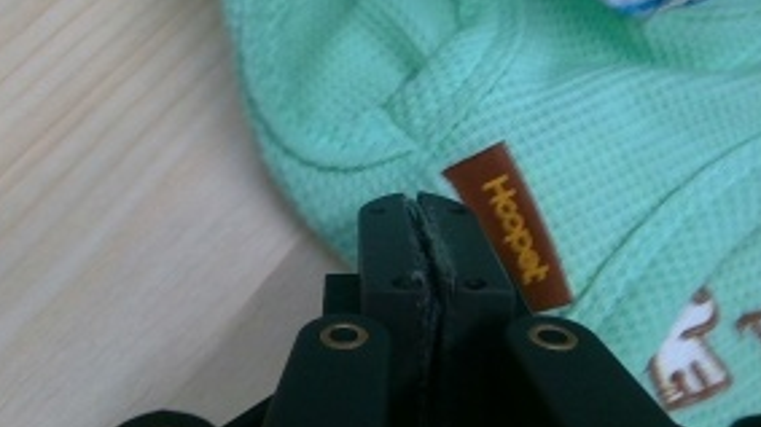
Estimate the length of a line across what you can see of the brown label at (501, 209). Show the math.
Real size ≈ 2.8 cm
Endpoints: (472, 155), (553, 307)
Apparent size = √((553 − 472)² + (307 − 155)²) = 172 px
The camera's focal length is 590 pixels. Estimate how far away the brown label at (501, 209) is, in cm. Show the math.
Distance from the camera = focal length × real size ÷ apparent size = 590 × 2.8 ÷ 172 = 9.6 cm
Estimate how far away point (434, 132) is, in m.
0.104
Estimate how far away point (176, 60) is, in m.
0.133
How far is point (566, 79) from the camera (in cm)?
11.2
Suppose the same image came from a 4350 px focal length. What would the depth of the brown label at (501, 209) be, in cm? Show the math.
Distance from the camera = focal length × real size ÷ apparent size = 4350 × 2.8 ÷ 172 = 70.8 cm
